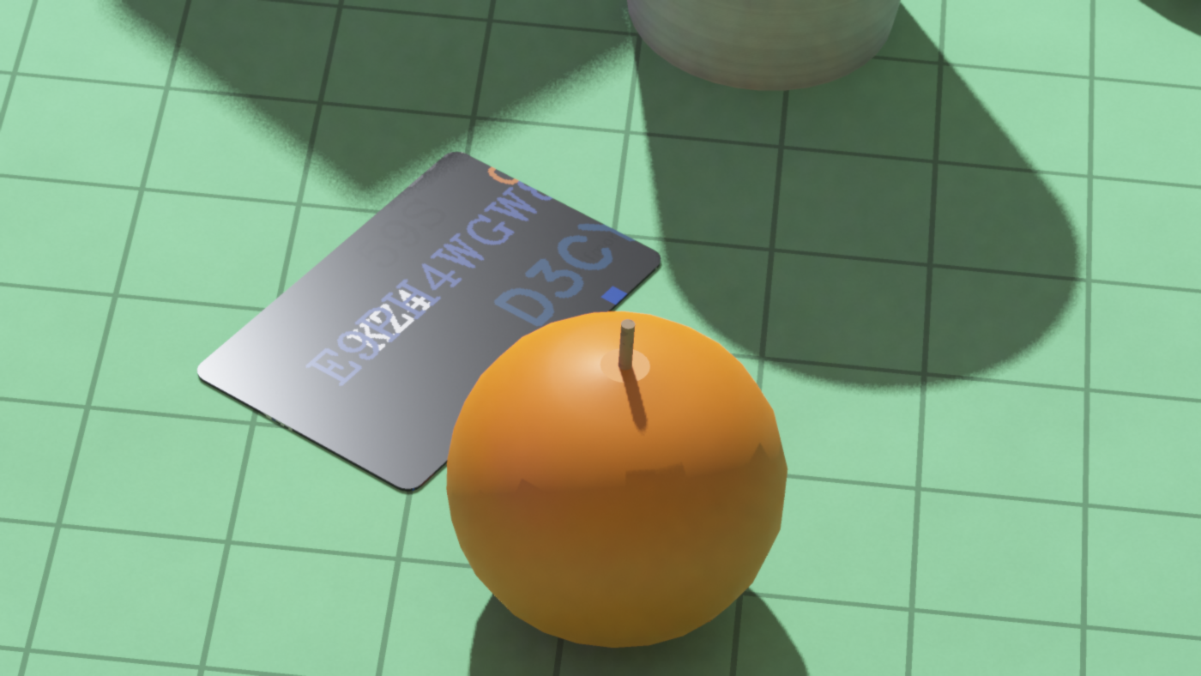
Q: How far apart, point to point, are pixel (231, 181) and the card at (422, 315)?
A: 2 inches
Q: Find the depth of the card at (422, 315).
A: 35 inches
Q: Let me check the distance from pixel (196, 147) to pixel (610, 339).
A: 6 inches
Q: Let me know the depth of pixel (231, 181).
A: 36 inches
